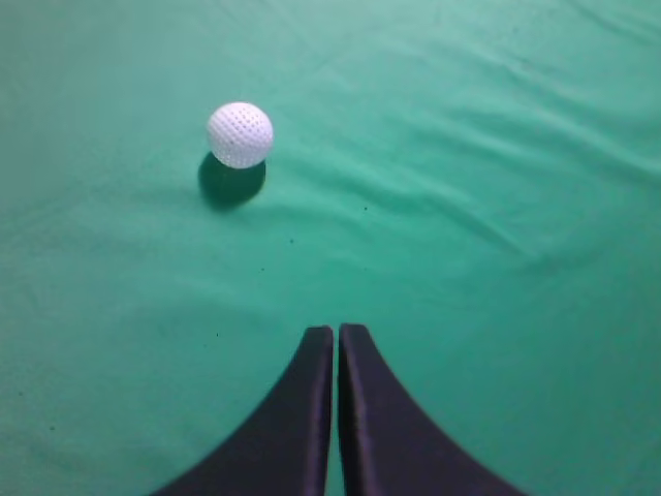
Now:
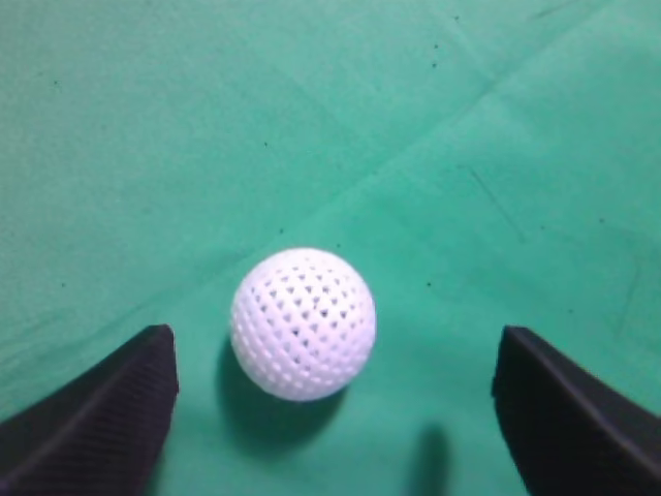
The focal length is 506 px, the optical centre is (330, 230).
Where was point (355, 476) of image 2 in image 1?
[280, 229]
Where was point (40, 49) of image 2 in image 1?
[122, 49]
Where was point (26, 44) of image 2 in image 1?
[115, 47]
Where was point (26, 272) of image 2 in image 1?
[112, 140]
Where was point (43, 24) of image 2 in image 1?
[124, 39]
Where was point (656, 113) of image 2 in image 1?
[414, 77]
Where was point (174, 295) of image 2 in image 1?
[186, 150]
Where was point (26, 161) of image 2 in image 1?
[114, 94]
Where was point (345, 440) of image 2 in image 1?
[274, 213]
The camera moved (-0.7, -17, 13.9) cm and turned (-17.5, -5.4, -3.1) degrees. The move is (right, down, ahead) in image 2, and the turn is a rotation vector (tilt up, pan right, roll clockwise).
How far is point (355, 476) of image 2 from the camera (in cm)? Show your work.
Same point in image 1: (280, 229)
Lens distortion: small
With the camera's turn undone = (280, 229) rotated by (17.5, 5.4, 3.1) degrees = (331, 68)
Parallax in y = 68 − 476 = -408 px
Pixels from centre = 68 − 230 = -162 px
Depth = (focal length × move down − pixels from centre × move ahead) ÷ parallax = (506 × (-17) − (-162) × 13.9) ÷ (-408) = (-8602 − (-2251.8)) ÷ (-408) = -6350.2 ÷ (-408) = 15.6 cm
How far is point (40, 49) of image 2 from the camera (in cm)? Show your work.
Same point in image 1: (122, 49)
Lens distortion: small
With the camera's turn undone = (122, 49) rotated by (17.5, 5.4, 3.1) degrees = (160, -155)
Parallax in y = -155 − 49 = -204 px
Pixels from centre = -155 − 230 = -385 px
Depth = (focal length × move down − pixels from centre × move ahead) ÷ parallax = (506 × (-17) − (-385) × 13.9) ÷ (-204) = (-8602 − (-5351.5)) ÷ (-204) = -3250.5 ÷ (-204) = 15.9 cm
